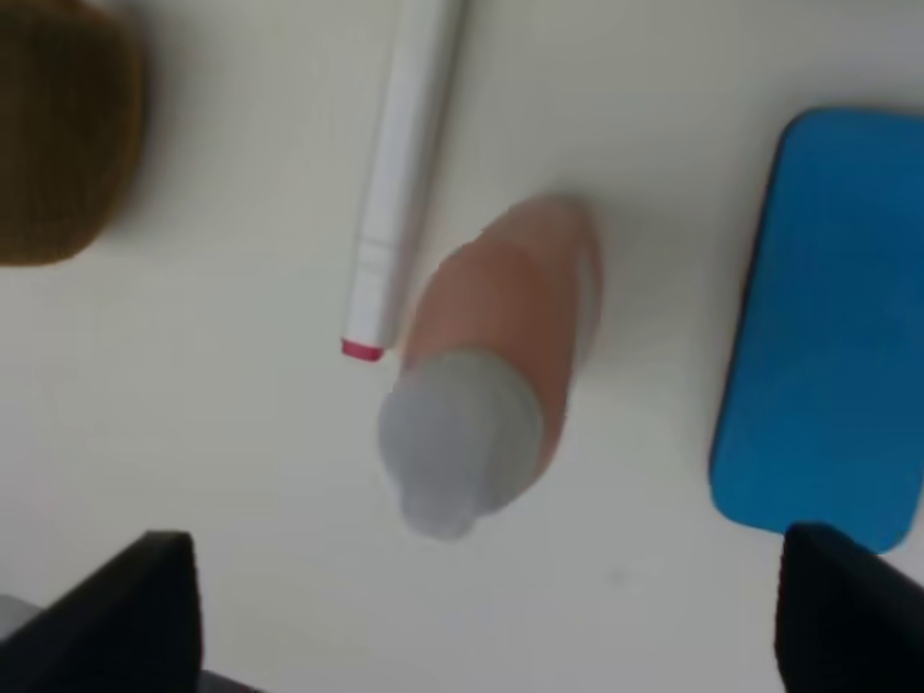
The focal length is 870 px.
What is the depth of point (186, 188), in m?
0.266
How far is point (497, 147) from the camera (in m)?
0.241
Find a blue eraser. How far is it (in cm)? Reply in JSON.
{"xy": [822, 391], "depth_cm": 22.0}
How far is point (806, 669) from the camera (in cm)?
11.0
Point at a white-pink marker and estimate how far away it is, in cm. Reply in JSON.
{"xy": [407, 160], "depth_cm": 23.6}
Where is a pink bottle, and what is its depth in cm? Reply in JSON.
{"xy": [498, 340], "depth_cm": 15.7}
